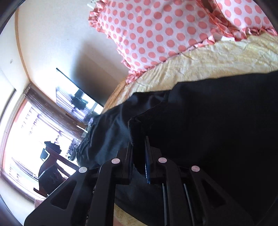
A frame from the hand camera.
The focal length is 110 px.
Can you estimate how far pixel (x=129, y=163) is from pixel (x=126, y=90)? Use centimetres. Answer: 43.3 centimetres
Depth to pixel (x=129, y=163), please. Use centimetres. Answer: 7.8 centimetres
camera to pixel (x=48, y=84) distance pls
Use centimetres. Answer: 146.8 centimetres
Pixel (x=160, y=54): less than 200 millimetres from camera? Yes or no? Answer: no
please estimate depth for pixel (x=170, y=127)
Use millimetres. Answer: 144 millimetres
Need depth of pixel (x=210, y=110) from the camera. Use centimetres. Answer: 12.3 centimetres
